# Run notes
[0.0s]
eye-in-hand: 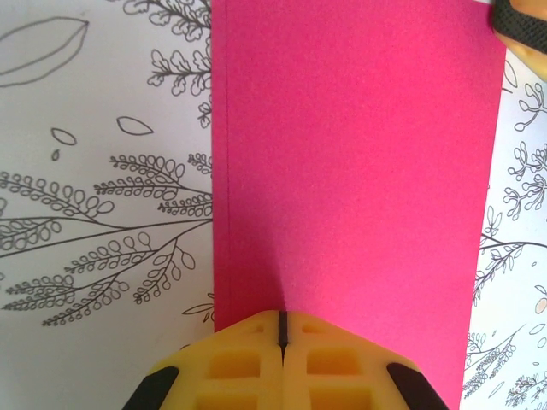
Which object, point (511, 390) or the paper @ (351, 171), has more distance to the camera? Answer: point (511, 390)
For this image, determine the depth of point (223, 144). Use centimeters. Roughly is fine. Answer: around 8 centimeters
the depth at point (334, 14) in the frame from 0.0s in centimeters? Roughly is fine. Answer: around 8 centimeters
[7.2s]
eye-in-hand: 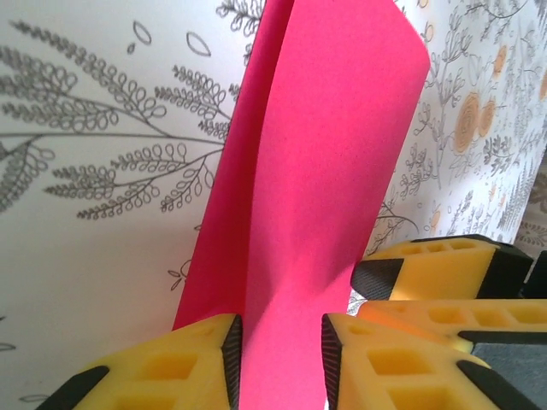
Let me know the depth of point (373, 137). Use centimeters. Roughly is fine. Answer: around 14 centimeters
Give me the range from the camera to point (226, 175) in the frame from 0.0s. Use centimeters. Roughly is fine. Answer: around 8 centimeters
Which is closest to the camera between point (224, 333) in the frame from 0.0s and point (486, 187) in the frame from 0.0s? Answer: point (224, 333) in the frame from 0.0s
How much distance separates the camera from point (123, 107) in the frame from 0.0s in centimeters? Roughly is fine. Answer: around 7 centimeters
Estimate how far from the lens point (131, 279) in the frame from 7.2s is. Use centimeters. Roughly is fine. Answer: around 8 centimeters
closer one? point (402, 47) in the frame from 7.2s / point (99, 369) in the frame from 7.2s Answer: point (99, 369) in the frame from 7.2s
